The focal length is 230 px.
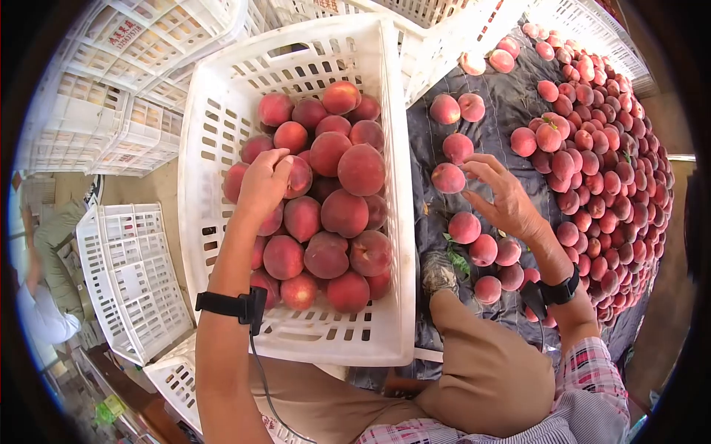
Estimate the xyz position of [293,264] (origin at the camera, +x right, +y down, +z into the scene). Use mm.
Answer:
(-108, 62, 377)

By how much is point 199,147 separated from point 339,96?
275 mm

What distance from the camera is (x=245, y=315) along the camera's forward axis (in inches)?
8.83

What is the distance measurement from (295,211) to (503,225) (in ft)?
1.045

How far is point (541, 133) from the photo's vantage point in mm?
395

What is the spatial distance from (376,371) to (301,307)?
37.7 centimetres

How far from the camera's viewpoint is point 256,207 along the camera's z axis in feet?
0.831

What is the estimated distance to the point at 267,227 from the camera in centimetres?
36.5

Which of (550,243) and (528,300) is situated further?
(528,300)

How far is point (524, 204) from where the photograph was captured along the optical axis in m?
0.236

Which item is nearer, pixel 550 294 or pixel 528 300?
pixel 550 294

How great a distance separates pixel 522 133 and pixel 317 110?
0.522m

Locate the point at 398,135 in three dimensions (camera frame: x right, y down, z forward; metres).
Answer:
(0.047, -0.105, 0.239)

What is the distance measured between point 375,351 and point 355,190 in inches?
9.08

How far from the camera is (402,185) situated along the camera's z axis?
0.243m

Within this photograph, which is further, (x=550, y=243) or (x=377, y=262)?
(x=377, y=262)

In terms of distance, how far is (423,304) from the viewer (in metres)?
0.567

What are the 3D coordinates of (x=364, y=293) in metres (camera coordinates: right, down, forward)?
(0.014, 0.114, 0.390)

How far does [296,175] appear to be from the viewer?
1.188ft

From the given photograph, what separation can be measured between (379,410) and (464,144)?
603 millimetres

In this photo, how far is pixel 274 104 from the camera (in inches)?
15.88
